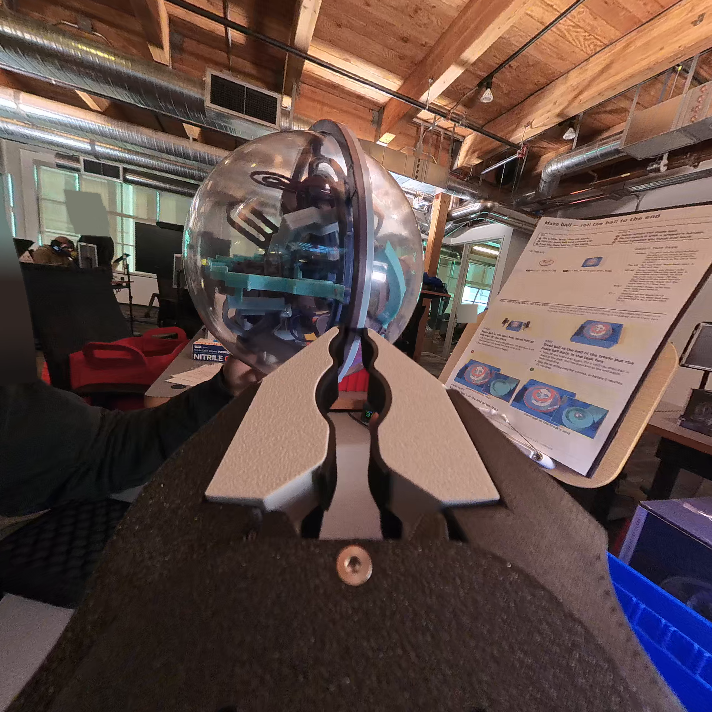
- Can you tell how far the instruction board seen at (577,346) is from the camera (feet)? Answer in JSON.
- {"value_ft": 1.5}
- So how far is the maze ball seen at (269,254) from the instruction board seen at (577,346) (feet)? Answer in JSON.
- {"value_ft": 1.6}
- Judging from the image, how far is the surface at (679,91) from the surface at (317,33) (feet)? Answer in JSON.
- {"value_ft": 11.3}
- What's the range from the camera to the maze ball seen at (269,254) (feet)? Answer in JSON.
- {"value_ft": 0.5}
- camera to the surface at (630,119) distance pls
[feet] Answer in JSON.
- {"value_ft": 8.5}
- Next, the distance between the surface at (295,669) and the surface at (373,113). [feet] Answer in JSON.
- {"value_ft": 16.7}
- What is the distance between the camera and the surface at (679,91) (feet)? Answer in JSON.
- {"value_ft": 9.1}
